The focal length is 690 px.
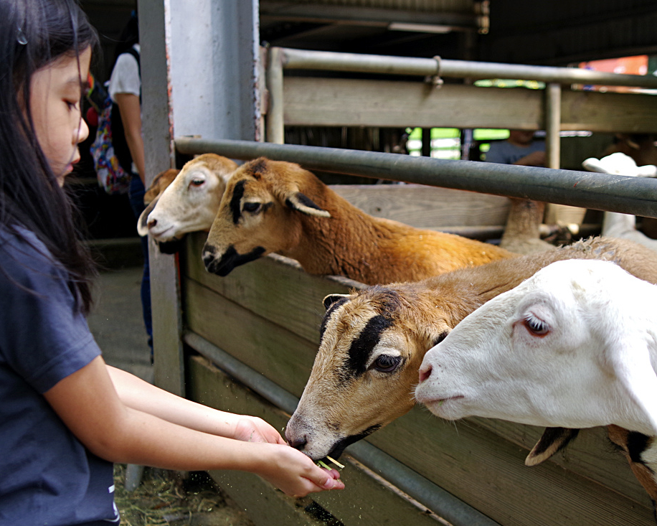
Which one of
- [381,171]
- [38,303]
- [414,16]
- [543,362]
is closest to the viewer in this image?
[38,303]

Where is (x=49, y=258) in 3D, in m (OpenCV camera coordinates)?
(-0.45, -0.01, 1.10)

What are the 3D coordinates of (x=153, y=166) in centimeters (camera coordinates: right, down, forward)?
(-101, -55, 397)

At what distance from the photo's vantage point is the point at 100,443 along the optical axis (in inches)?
46.6

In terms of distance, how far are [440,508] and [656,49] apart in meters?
9.77

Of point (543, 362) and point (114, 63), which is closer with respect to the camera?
point (543, 362)

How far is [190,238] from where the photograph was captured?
3751mm

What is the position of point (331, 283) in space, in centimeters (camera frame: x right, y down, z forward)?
(1, 7, 244)

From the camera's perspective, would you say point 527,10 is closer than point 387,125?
No

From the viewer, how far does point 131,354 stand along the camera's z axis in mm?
5932

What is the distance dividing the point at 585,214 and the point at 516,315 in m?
4.14

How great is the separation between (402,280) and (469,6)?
8767 millimetres

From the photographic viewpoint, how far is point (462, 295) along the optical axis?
179 centimetres

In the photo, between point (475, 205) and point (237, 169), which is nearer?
point (237, 169)

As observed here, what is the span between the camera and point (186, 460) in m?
1.28

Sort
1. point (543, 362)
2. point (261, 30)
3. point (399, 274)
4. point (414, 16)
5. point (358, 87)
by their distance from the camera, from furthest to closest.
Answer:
point (261, 30), point (414, 16), point (358, 87), point (399, 274), point (543, 362)

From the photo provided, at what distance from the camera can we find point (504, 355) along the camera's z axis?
1.36 meters

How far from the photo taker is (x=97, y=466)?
4.02 ft

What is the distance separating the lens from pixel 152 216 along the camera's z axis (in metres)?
3.37

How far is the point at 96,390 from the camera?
3.70ft

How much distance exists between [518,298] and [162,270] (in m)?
2.96

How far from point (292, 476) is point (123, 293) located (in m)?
7.12

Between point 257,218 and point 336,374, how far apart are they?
1.32 metres
